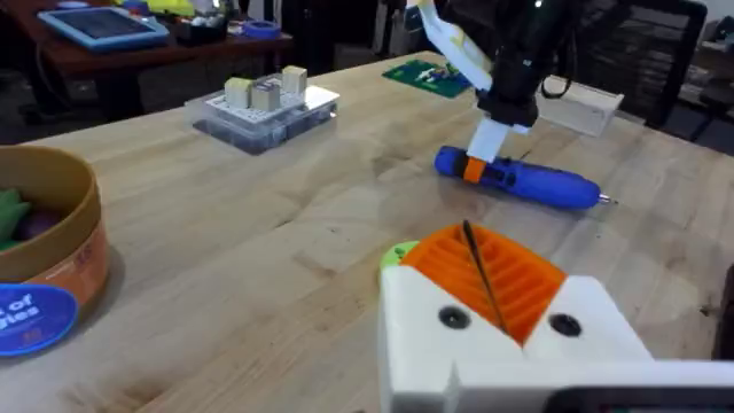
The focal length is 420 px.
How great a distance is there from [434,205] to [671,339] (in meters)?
0.260

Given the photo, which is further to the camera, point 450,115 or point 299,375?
point 450,115

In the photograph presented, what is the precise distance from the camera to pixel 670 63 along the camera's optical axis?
127.3cm

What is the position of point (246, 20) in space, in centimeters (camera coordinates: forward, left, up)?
(166.6, 47.0, 76.0)

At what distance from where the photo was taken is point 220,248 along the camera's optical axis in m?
0.398

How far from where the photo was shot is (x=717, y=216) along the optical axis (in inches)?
22.12

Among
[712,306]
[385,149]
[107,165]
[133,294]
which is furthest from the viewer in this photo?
[385,149]

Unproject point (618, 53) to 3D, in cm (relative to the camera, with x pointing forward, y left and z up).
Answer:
(133.9, -81.8, 50.5)

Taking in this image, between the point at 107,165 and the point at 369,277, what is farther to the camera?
the point at 107,165

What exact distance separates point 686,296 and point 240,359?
0.435 meters

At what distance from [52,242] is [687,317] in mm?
527

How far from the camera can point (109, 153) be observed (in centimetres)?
50.6

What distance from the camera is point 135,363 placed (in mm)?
294

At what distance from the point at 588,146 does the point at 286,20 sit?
2311 millimetres

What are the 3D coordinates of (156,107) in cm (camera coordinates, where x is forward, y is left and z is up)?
(265.1, 131.5, 65.7)

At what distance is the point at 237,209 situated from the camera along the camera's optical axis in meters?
0.450

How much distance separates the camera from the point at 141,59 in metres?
1.149

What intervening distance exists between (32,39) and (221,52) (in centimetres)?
49.8

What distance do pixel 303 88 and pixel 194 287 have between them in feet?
1.288

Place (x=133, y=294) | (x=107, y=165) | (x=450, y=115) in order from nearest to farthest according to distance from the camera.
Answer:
(x=133, y=294), (x=107, y=165), (x=450, y=115)

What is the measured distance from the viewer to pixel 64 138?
20.47 inches

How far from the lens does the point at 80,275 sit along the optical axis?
28.6 cm

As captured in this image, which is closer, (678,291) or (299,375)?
(299,375)
